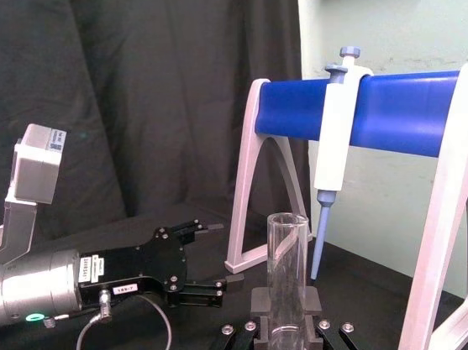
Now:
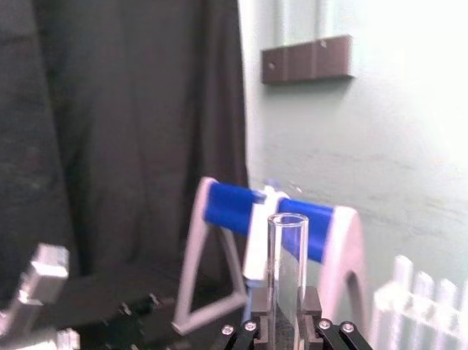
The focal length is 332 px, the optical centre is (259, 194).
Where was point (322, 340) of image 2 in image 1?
on the gripper
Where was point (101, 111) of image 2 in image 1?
[132, 26]
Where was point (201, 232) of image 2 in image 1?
[253, 149]
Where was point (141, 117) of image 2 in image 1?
[178, 34]
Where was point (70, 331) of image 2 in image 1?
[94, 255]
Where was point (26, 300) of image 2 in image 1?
[14, 198]
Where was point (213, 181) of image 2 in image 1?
[265, 81]
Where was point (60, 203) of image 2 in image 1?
[97, 136]
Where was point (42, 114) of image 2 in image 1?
[65, 28]
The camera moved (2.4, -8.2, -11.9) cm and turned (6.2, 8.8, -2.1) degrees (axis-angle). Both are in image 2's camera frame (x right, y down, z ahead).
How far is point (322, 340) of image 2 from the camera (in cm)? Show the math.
In image 1: it moves with the camera, so can't triangulate
Depth by eye ≈ 13.2 cm
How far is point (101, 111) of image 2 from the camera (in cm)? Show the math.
In image 1: (132, 26)
Lens distortion: small
With the camera's turn undone = (132, 26) rotated by (-6.2, -8.8, 2.1) degrees = (84, 53)
Shift in y = 53 − 111 = -58 px
Pixels from centre = 53 − 194 = -141 px
Depth = (focal length × move down − pixels from centre × move ahead) ÷ shift = (332 × (-8.2) − (-141) × (-11.9)) ÷ (-58) = (-2722.4 − 1677.9) ÷ (-58) = -4400.3 ÷ (-58) = 75.9 cm
